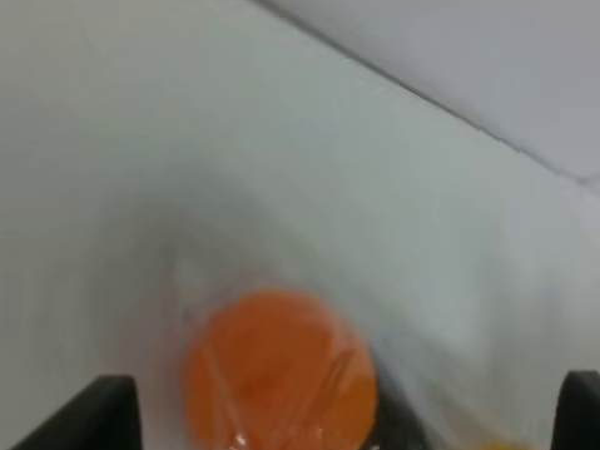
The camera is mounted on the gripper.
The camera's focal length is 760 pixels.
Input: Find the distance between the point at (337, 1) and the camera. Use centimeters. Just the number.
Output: 43.5
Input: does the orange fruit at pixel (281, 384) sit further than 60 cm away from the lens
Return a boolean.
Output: false
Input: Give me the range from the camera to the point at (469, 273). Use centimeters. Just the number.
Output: 49.7
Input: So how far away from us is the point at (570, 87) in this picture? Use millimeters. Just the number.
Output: 500
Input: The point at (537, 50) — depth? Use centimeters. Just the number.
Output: 46.5
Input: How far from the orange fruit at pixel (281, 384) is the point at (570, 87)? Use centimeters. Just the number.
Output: 29.6
